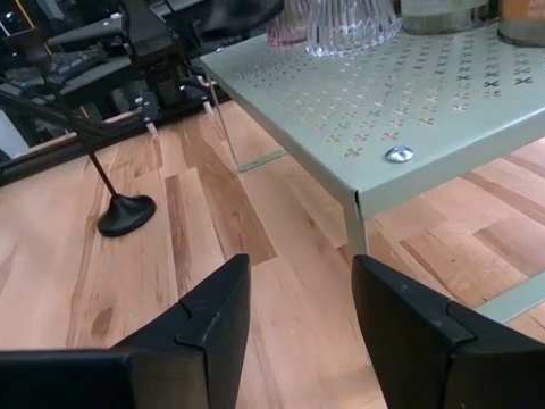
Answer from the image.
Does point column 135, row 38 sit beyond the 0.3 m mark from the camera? Yes.
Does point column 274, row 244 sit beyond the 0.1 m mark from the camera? Yes.
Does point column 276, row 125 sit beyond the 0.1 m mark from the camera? Yes.
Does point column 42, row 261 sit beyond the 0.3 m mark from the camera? Yes.
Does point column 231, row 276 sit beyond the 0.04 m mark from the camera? Yes.
